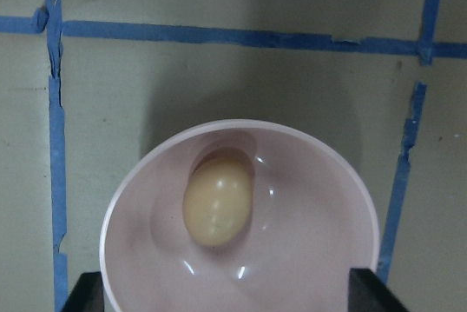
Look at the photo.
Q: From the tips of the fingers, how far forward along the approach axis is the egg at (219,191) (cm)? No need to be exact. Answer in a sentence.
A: The approach depth from the fingertips to the egg at (219,191) is about 9 centimetres.
